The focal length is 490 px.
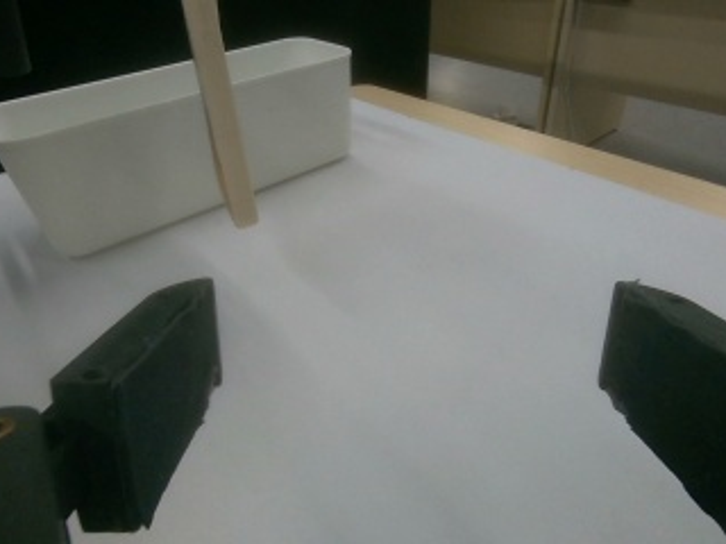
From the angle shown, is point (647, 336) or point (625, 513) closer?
point (647, 336)

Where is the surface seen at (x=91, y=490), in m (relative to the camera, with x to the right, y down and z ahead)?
(-0.036, 0.029, 0.066)

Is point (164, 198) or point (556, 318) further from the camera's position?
point (164, 198)

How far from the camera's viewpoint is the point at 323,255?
1.131 feet

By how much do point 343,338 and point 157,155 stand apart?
0.646ft

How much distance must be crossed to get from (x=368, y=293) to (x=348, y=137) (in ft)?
0.655

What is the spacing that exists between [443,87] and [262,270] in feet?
8.129

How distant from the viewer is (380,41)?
4.088 feet

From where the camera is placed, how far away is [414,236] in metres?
0.357

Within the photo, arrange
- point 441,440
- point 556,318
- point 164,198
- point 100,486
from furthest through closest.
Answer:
point 164,198 → point 556,318 → point 441,440 → point 100,486

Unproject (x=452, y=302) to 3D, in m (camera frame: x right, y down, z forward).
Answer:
(0.054, 0.018, 0.298)

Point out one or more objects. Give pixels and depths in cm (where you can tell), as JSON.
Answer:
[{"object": "thin upright strip", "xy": [221, 112]}, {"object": "white tray", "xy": [180, 137], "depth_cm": 35.7}]

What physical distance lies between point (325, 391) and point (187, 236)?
0.622 ft

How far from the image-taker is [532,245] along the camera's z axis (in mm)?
340

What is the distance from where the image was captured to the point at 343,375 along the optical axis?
0.847ft

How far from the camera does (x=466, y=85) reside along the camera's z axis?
259.4 centimetres

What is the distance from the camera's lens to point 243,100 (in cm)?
37.3

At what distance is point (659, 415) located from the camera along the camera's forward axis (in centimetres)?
8.3
